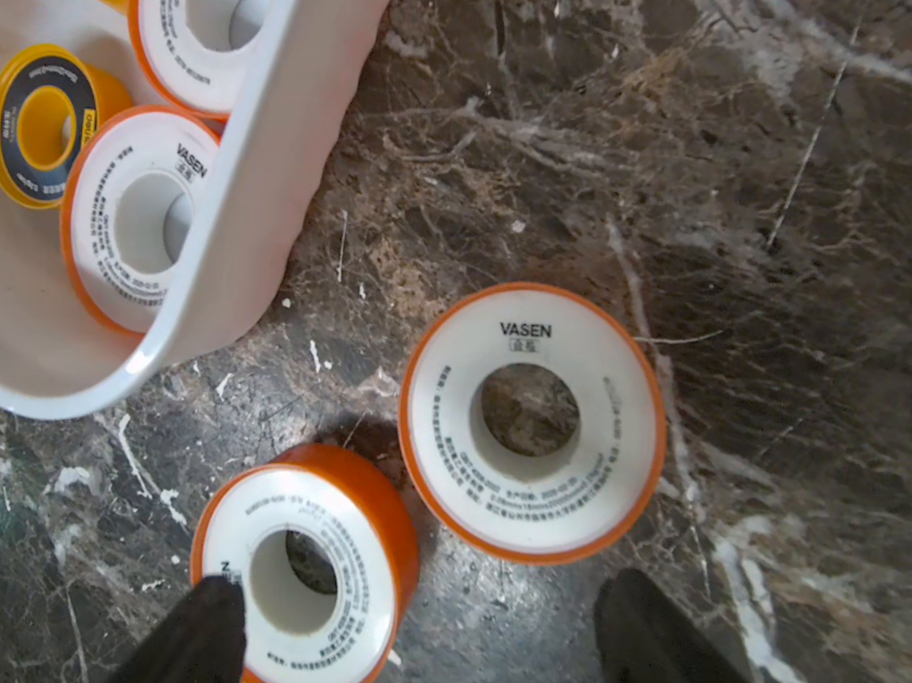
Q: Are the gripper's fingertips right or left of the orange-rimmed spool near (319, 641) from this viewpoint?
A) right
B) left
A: A) right
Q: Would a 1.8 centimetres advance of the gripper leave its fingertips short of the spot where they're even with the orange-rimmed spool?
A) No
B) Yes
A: B) Yes
